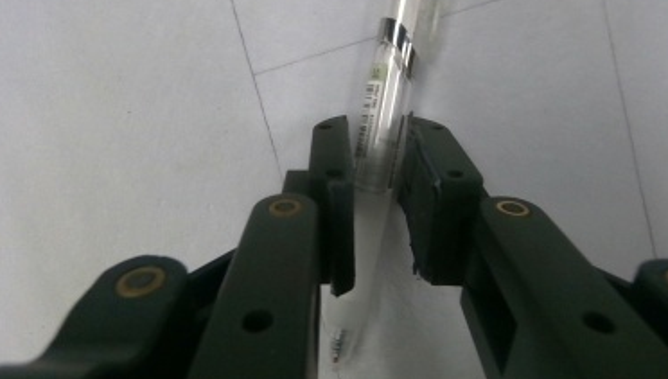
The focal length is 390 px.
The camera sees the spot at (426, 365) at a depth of 115 millimeters.
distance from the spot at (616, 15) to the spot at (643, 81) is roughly 18 millimeters
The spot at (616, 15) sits 94 millimeters from the camera.
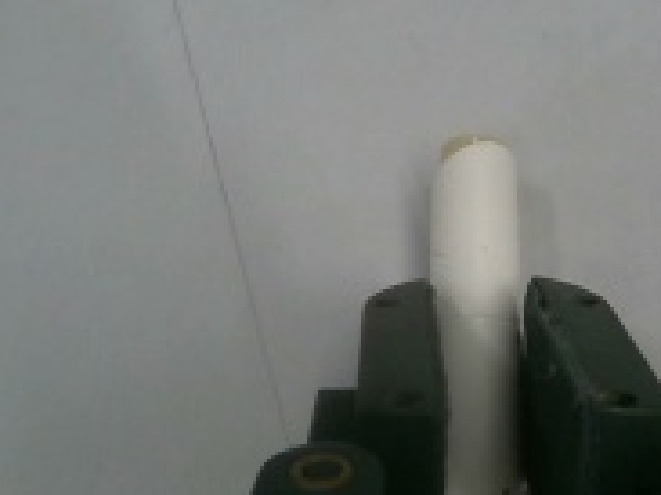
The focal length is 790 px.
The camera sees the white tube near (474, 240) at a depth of 96 millimeters.
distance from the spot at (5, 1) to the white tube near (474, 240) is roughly 103 millimeters
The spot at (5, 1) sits 151 millimeters from the camera.
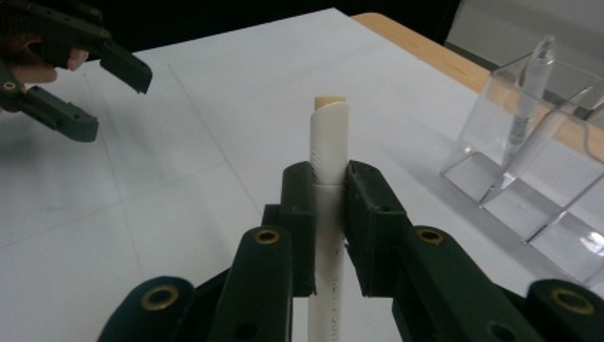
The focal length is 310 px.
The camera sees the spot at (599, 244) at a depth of 191 millimeters.
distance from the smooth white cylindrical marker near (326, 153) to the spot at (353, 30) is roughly 439 millimeters
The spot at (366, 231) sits 72 millimeters from the camera.
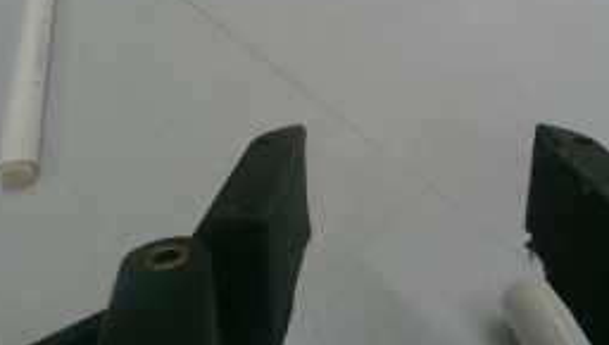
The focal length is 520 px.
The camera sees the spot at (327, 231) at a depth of 174 millimeters.
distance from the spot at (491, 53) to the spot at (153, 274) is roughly 193 millimeters
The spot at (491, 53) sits 219 millimeters from the camera.
